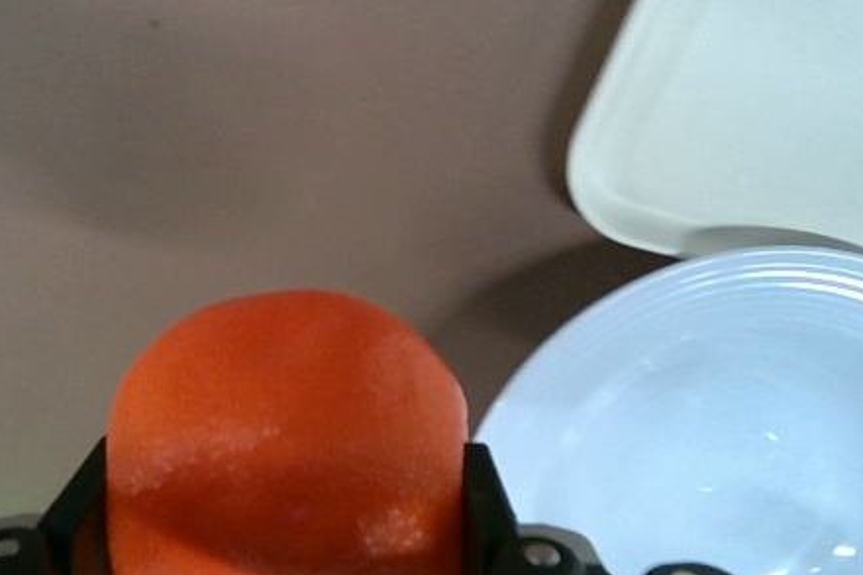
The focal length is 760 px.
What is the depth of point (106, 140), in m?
0.27
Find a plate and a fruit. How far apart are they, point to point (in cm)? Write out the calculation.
Plate: pixel (726, 450), depth ≈ 30.6 cm
Fruit: pixel (291, 473), depth ≈ 12.1 cm
Difference across the image ≈ 17.3 cm
Depth difference = 30.6 − 12.1 = 18.5 cm
Straight-line distance = √(difference across the image² + depth difference²) = √(17.3² + 18.5²) = 25.3 cm
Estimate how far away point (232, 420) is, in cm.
12.4
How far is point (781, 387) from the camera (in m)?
0.28
